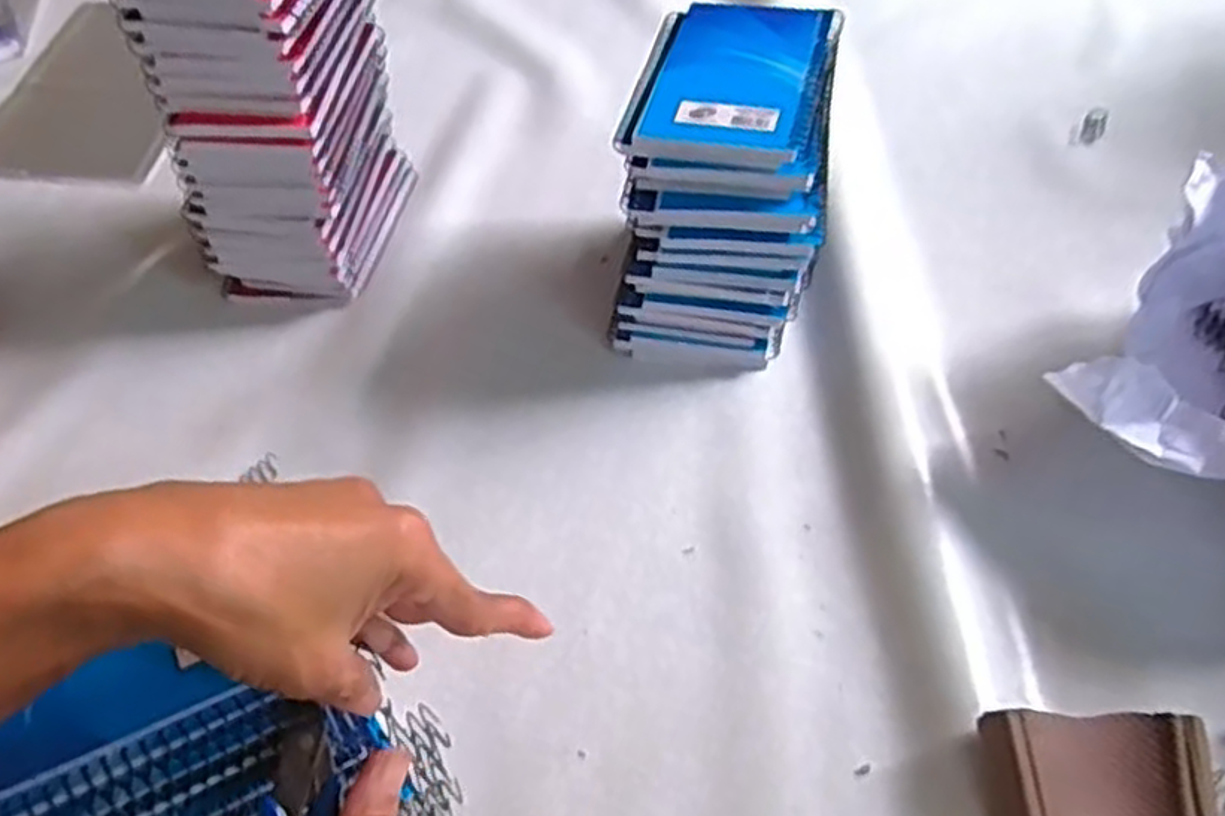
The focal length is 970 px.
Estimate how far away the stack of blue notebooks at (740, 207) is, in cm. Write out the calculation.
Edge pixels: (733, 2), (702, 363)
Real span ~ 20.9 cm
Apparent span = sqrt((733 - 702)**2 + (363 - 2)**2) = 362 px
Depth = focal length * real span / apparent span = 970 * 20.9 / 362 = 56.0 cm
